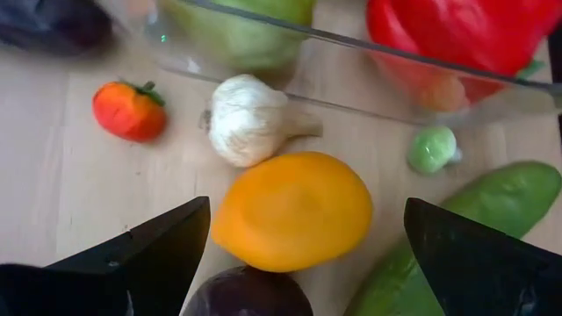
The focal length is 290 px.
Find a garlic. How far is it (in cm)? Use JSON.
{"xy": [250, 118], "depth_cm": 12.8}
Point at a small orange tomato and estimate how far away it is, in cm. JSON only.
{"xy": [130, 109], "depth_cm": 13.8}
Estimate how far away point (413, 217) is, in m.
0.10
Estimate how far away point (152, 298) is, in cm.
6.9
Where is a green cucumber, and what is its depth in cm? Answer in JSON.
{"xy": [504, 200], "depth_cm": 14.5}
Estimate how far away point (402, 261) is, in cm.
14.3
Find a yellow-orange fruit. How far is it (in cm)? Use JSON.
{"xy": [294, 211], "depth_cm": 11.8}
